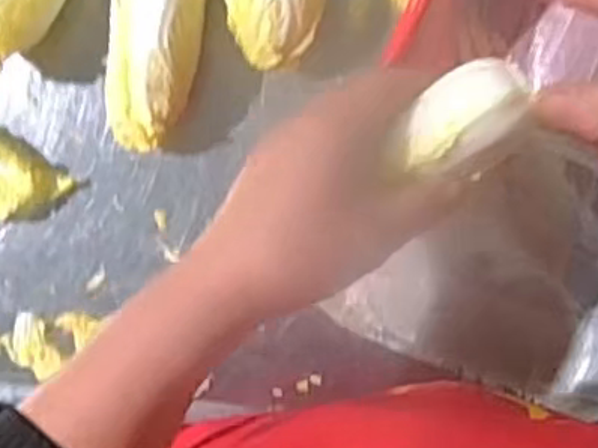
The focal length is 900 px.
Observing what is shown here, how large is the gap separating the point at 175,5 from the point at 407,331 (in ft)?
0.713

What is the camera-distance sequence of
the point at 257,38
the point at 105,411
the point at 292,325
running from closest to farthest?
the point at 105,411 → the point at 257,38 → the point at 292,325

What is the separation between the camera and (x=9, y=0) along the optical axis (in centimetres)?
47.0

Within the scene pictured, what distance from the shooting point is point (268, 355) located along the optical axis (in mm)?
522

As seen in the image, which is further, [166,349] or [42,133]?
[42,133]

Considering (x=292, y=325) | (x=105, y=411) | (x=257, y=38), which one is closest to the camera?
(x=105, y=411)

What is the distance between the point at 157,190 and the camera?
1.705 feet

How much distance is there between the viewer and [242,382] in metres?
0.526

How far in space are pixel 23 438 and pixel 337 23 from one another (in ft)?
0.929

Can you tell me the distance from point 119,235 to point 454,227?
0.193m

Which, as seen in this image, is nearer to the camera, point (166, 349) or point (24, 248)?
point (166, 349)

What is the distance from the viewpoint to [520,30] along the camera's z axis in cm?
48.2

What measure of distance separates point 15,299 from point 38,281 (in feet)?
0.061

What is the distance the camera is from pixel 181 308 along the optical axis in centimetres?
34.8

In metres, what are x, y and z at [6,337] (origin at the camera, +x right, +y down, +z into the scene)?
(-0.175, 0.068, 0.539)

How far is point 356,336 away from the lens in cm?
51.4

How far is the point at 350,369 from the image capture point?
0.520 meters

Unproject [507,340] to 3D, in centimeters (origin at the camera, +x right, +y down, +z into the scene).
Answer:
(11.8, 6.6, 50.7)

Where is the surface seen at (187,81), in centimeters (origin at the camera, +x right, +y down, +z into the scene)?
(-6.0, -7.6, 49.1)

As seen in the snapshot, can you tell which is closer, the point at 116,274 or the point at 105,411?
the point at 105,411

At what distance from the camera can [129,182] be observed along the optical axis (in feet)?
1.711

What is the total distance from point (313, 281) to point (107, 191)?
0.209 meters

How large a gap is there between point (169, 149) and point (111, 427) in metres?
0.213
